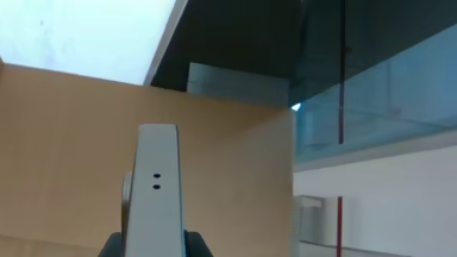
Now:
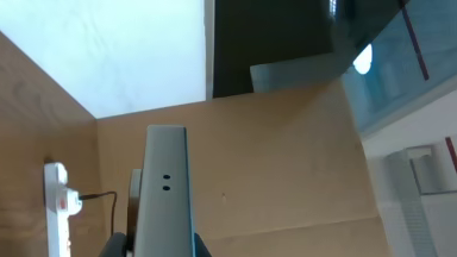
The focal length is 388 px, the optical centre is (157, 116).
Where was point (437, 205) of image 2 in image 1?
[311, 254]
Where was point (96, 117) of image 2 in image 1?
[5, 60]
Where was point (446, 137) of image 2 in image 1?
[339, 196]
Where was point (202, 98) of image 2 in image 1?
[140, 81]
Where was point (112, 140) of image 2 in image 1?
[16, 95]
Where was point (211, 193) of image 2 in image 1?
[115, 194]
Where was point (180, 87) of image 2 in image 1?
[121, 61]
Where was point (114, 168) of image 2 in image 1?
[7, 130]
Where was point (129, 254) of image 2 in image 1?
on the gripper
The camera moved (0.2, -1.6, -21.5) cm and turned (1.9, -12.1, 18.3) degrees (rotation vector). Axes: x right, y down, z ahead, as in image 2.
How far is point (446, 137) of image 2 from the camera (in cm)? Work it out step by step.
Match in image 1: (339, 196)
Lens distortion: too large to triangulate
Estimated depth ≈ 265.9 cm
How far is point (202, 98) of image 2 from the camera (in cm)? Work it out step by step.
Match in image 1: (140, 81)
Lens distortion: small
With the camera's turn undone = (140, 81) rotated by (-1.9, 12.1, -18.3) degrees = (213, 88)
Parallax in x = 213 − 202 = 11 px
Pixels from centre = 213 − 157 = 56 px
Depth = (focal length × move right − pixels from centre × move ahead) / parallax = (388 × 0.2 − 56 × (-21.5)) / 11 = (77.6 − (-1204)) / 11 = 1281.6 / 11 = 116.5 cm
